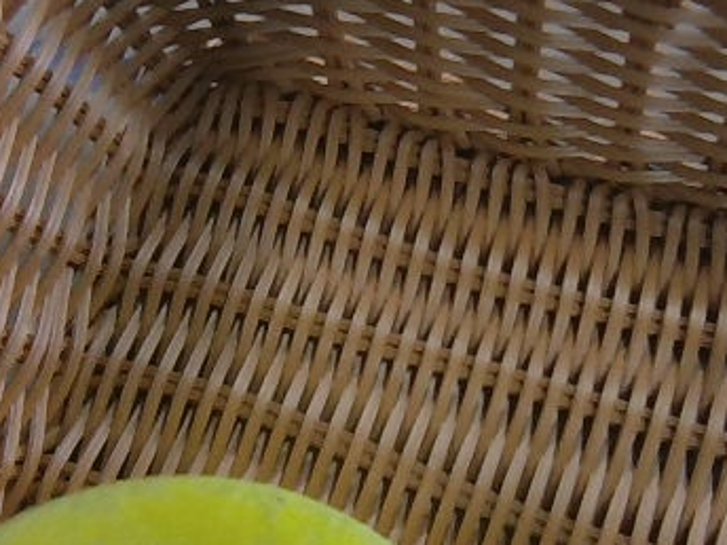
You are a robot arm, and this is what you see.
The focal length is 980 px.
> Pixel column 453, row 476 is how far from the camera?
The camera is 194 millimeters from pixel column 453, row 476.
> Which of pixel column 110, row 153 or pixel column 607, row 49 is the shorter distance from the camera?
Pixel column 607, row 49 is closer.
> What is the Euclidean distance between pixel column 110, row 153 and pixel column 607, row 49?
It comes to 104 millimeters.
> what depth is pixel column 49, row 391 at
I'd estimate 203 millimeters.
